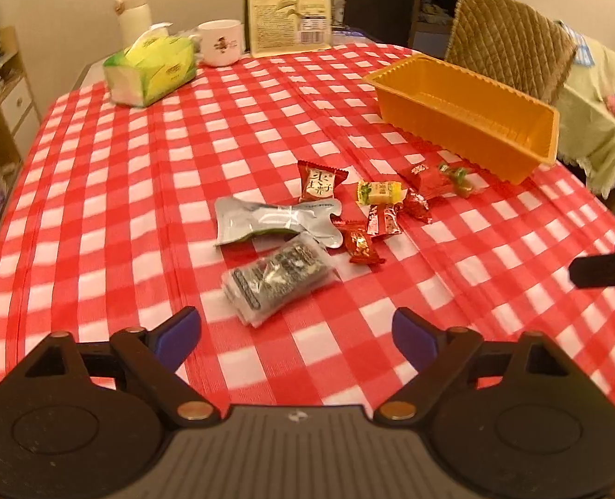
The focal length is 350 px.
1. How far does the camera sit from point (579,318), in millimeters? Leave out the unit.
259
2. Distance of point (415,388) relative to point (214,182), in millimeters? Leave out the unit.
331
3. whether point (83,41) is farther from the viewer than point (214,72)
Answer yes or no.
Yes
4. Give me the depth of point (79,253). Measure in millimeters. Leave out the unit.
282
